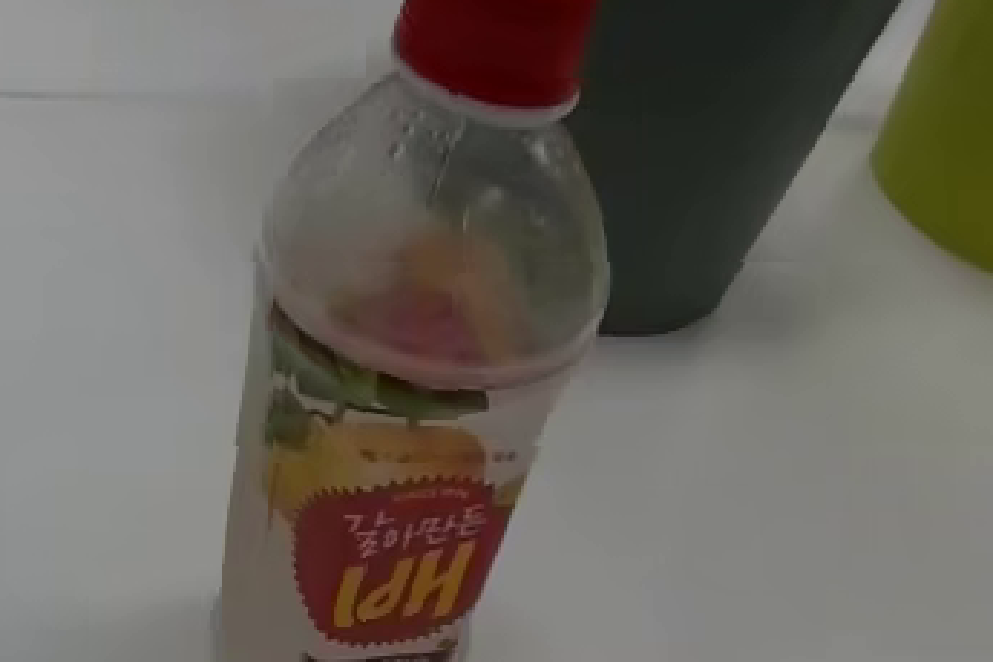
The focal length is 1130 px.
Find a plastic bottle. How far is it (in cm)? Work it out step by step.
Position in the image: (410, 387)
Edges: (256, 269), (560, 393)
Size in the image = sqrt((560 - 256)^2 + (393 - 269)^2) = 328 px
Actual size: about 6.1 cm
Depth = focal length * actual size / size in the image = 1130 * 6.1 / 328 = 21.0 cm
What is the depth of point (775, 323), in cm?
50.2
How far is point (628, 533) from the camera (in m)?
0.39
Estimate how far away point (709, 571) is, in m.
0.39
